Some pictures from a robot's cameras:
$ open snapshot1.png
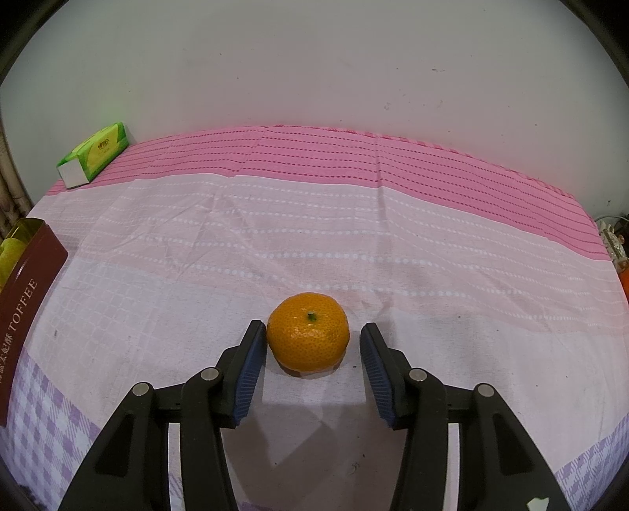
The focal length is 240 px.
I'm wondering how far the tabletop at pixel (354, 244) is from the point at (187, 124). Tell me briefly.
Just about 35.4 centimetres.

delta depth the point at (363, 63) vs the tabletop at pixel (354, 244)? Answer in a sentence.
The point at (363, 63) is farther by 6.5 centimetres.

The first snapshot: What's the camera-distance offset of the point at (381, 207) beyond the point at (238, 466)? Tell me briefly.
11.1 centimetres.

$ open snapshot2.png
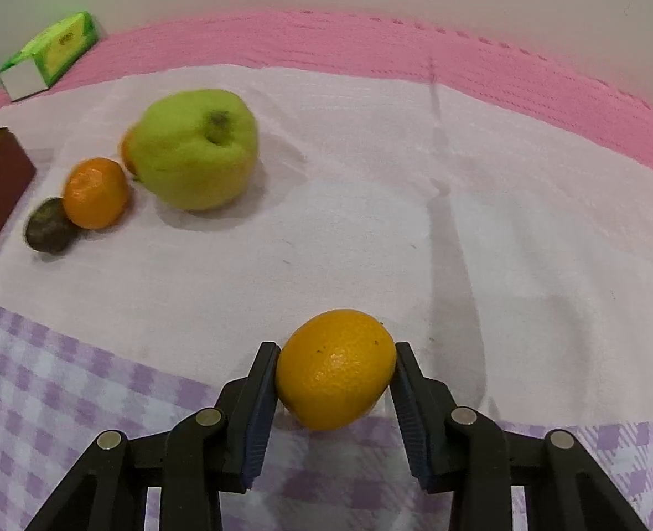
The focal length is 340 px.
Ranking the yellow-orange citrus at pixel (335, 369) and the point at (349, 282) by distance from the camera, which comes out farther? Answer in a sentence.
The point at (349, 282) is the farther one.

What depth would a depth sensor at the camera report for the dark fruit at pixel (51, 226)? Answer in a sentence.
The depth is 14.4 centimetres.

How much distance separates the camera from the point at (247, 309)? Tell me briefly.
Estimated at 14.4 centimetres.

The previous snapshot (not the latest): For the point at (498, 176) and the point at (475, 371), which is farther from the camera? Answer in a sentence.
The point at (498, 176) is deeper.

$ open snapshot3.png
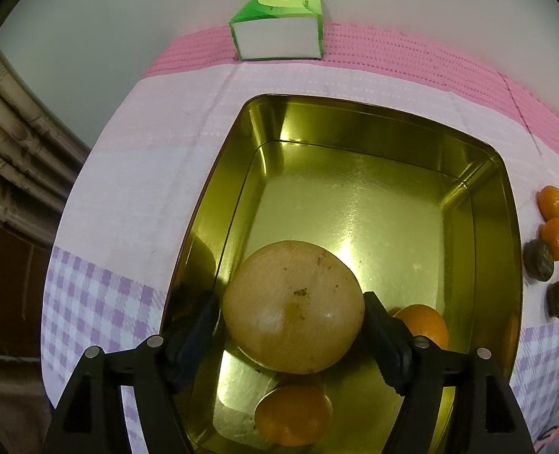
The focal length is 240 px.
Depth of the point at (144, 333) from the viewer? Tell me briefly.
Approximately 13.2 centimetres.

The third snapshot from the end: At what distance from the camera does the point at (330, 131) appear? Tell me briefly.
29.1 centimetres from the camera.

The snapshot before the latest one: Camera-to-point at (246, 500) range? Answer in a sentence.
It's roughly 10.5 centimetres from the lens.

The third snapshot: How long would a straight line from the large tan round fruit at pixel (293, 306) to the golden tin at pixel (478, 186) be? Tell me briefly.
15.8 centimetres or so.

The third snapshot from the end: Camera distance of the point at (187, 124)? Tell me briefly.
31.1 centimetres.

